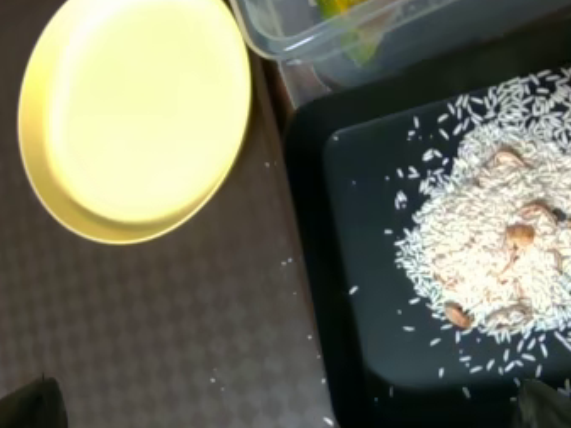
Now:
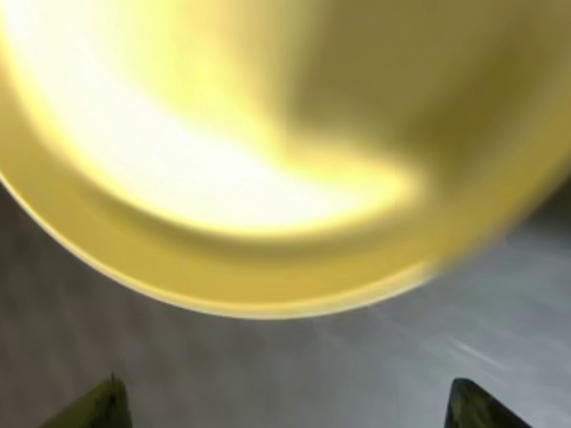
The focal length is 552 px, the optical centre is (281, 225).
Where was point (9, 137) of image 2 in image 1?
[40, 175]
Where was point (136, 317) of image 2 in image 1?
[78, 262]
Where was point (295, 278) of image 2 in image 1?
[139, 233]
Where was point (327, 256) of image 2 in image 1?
[152, 226]
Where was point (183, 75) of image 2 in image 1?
[114, 157]
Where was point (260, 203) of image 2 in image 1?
[134, 208]
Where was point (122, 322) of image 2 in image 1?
[72, 265]
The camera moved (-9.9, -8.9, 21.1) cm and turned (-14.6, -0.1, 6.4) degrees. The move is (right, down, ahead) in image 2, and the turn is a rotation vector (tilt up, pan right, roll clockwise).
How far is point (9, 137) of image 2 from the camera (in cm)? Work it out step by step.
In image 1: (40, 175)
Lens distortion: small
With the camera's turn undone = (40, 175) rotated by (14.6, 0.1, -6.4) degrees = (16, 56)
Parallax in y = 56 - 137 = -81 px
Pixels from centre = 56 - 225 = -169 px
Depth = (focal length * move down - pixels from centre * move ahead) / parallax = (552 * (-8.9) - (-169) * 21.1) / (-81) = (-4912.8 - (-3565.9)) / (-81) = -1346.9 / (-81) = 16.6 cm
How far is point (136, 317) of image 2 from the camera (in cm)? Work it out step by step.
In image 1: (78, 262)
Lens distortion: small
With the camera's turn undone = (78, 262) rotated by (14.6, 0.1, -6.4) degrees = (75, 143)
Parallax in y = 143 - 317 = -174 px
Pixels from centre = 143 - 225 = -82 px
Depth = (focal length * move down - pixels from centre * move ahead) / parallax = (552 * (-8.9) - (-82) * 21.1) / (-174) = (-4912.8 - (-1730.2)) / (-174) = -3182.6 / (-174) = 18.3 cm
